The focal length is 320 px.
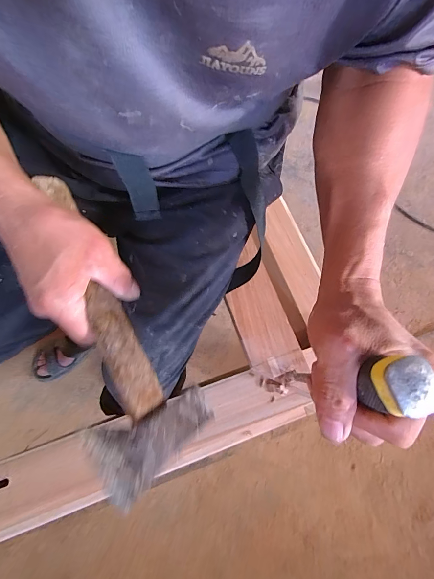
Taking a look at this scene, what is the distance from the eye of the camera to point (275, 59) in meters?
0.233

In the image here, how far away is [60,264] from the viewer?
23.8 cm

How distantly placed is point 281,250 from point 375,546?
75.8 cm

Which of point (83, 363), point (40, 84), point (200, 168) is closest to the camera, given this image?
point (40, 84)

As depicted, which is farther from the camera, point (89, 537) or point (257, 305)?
point (89, 537)

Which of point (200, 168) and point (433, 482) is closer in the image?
point (200, 168)

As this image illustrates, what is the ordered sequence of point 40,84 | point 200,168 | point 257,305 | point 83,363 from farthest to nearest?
point 83,363, point 257,305, point 200,168, point 40,84

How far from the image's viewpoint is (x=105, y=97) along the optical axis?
0.237m

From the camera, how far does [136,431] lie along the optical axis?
0.219 metres

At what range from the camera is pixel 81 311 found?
0.837 ft

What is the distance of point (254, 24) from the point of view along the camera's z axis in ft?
0.659

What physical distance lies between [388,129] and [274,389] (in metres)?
0.325

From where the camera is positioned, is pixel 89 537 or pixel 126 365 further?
pixel 89 537

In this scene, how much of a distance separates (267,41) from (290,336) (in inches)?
12.57

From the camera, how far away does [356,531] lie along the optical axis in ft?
2.473

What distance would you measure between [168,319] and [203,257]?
0.283ft

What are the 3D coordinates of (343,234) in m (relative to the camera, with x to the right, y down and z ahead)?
(0.103, -0.045, 0.256)

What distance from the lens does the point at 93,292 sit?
10.72 inches

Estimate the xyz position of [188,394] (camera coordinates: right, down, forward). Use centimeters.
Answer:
(-2.3, 8.4, 25.1)

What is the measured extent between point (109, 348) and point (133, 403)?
4.8cm

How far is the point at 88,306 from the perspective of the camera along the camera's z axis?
263 mm

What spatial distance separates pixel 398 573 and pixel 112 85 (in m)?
1.073

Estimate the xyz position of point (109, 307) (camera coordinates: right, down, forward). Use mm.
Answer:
(-91, 15, 270)
